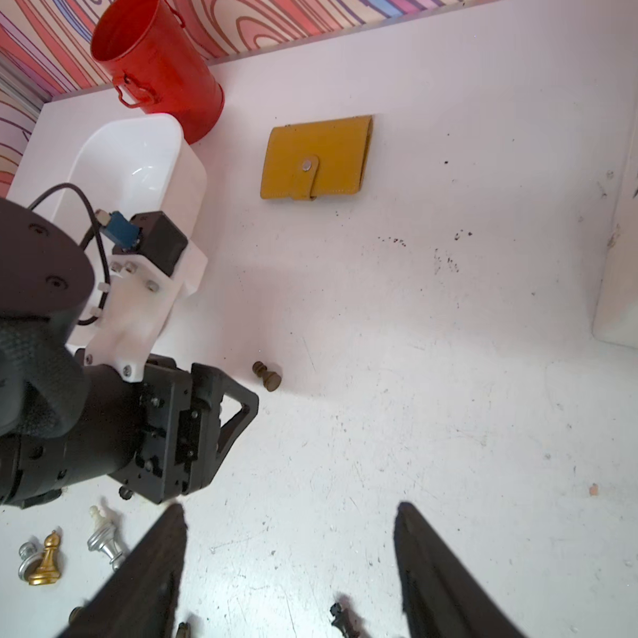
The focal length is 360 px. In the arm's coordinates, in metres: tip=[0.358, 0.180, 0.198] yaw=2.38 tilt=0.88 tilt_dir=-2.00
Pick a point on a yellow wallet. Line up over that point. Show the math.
Yellow wallet: pixel (315, 162)
Going straight down, the gripper lands at: (390, 481)
Offset right in the image ≈ -0.045 m
Offset up in the image ≈ 0.264 m
Image right, in the arm's axes = (cos(yaw), sin(yaw)) = (cos(2.38), sin(2.38)) = (-0.724, 0.690)
Image up, in the arm's axes = (-sin(yaw), cos(yaw)) = (-0.690, -0.724)
Move = offset right × image right + offset up × image up = -0.045 × (-0.724, 0.690) + 0.264 × (-0.690, -0.724) = (-0.150, -0.222) m
New position = tip + move = (0.358, 0.180) + (-0.150, -0.222) = (0.208, -0.042) m
Length of the move = √((-0.150)² + (-0.222)²) = 0.268 m
Lined up before moving (within 0.02 m)? 0.268 ≥ 0.02, so no
